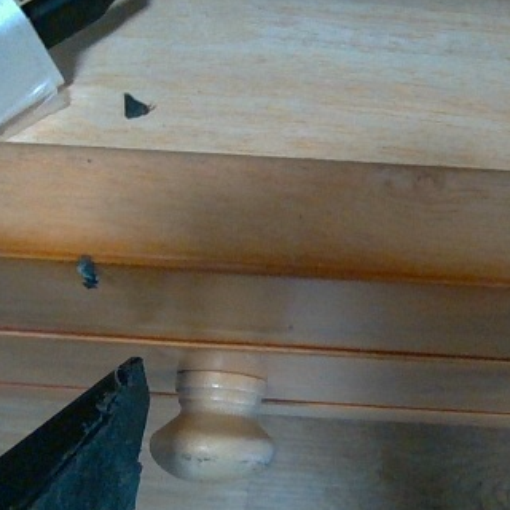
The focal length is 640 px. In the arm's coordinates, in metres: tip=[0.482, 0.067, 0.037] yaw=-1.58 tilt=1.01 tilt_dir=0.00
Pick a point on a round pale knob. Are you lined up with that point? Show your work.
Round pale knob: at (214, 423)
Where the gripper would land, going straight down: (394, 373)
Offset right in the picture ≈ -0.031 m
Offset up in the picture ≈ -0.005 m
Picture right, in the arm's axes = (cos(yaw), sin(yaw)) = (cos(-1.58), sin(-1.58)) = (-0.009, -1.000)
Picture up, in the arm's axes = (-sin(yaw), cos(yaw)) = (1.000, -0.009)
Move = offset right * picture right + offset up * picture up = -0.031 * (-0.009, -1.000) + (-0.005) * (1.000, -0.009) = (-0.005, 0.031) m
Target = tip + move = (0.482, 0.067) + (-0.005, 0.031) = (0.477, 0.098) m
Length of the move = sqrt((-0.005)^2 + 0.031^2) = 0.031 m
Lined up (within 0.02 m)? 0.031 >= 0.02, so no
